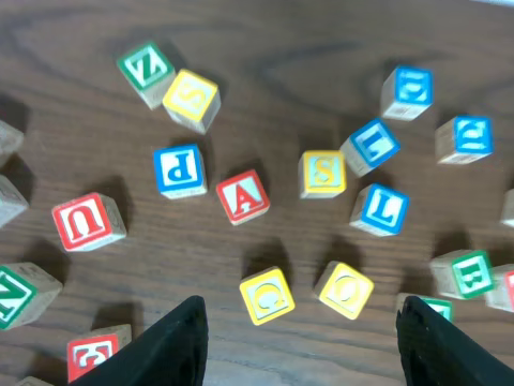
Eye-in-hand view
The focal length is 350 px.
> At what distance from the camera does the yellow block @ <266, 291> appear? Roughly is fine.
23 centimeters
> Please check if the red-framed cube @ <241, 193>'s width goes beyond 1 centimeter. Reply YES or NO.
YES
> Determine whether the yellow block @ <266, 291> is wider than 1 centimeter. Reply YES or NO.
YES
